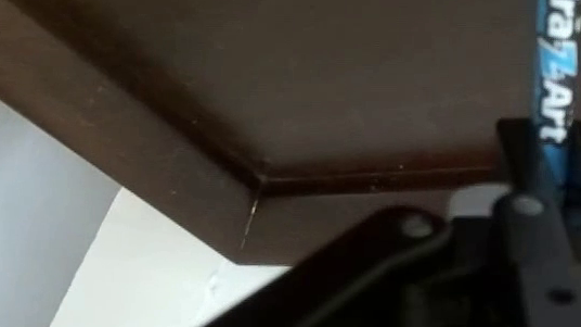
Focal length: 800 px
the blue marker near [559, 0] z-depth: 14.3 centimeters.
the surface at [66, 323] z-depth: 55.9 centimeters.
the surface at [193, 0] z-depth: 27.5 centimeters.
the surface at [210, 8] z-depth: 27.5 centimeters.
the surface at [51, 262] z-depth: 162.1 centimeters.
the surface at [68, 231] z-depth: 165.5 centimeters.
